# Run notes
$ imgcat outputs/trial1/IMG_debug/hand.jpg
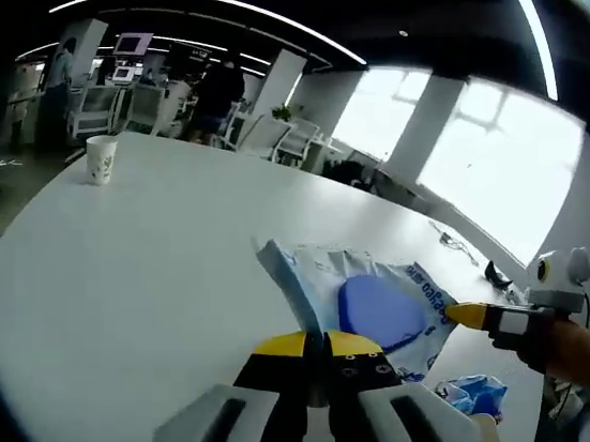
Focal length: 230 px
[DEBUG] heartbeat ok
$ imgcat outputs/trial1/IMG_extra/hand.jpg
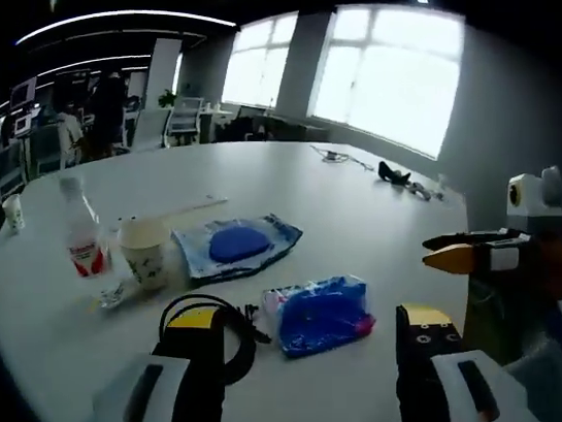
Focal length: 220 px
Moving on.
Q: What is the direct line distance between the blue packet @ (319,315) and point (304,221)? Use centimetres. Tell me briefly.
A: About 26.8 centimeters apart.
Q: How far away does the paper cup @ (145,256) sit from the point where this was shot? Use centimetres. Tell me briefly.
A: Estimated at 22.2 centimeters.
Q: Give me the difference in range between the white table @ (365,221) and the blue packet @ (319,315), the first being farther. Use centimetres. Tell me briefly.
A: 29.9 centimeters farther.
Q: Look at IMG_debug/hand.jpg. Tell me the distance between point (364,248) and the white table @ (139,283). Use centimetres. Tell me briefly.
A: It comes to 45.4 centimeters.
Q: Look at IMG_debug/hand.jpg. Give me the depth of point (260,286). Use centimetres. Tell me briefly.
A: Around 28.1 centimeters.
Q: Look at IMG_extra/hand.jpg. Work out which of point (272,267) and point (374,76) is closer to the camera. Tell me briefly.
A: Closer: point (272,267)
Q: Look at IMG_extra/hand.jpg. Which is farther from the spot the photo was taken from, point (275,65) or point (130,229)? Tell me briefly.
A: Farther: point (275,65)
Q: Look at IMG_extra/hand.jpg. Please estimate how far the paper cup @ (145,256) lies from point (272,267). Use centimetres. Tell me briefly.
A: Best guess: 19.9 centimeters.
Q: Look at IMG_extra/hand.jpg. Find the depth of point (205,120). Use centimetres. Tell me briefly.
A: Its depth is about 302.8 centimeters.
